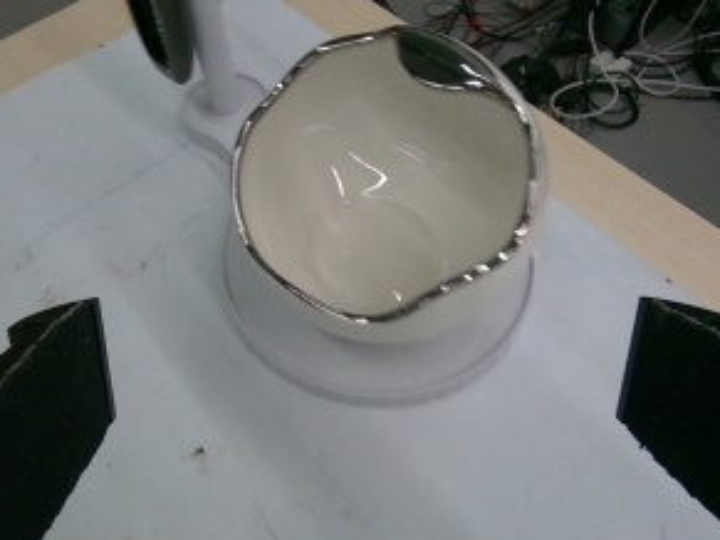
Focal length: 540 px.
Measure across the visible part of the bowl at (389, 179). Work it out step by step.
True size ≈ 12.5 cm
Edges: (233, 185), (545, 185)
Apparent size = 545 - 233 = 312 px
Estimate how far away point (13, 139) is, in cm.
36.5
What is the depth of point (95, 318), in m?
0.088
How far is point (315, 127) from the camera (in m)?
0.260
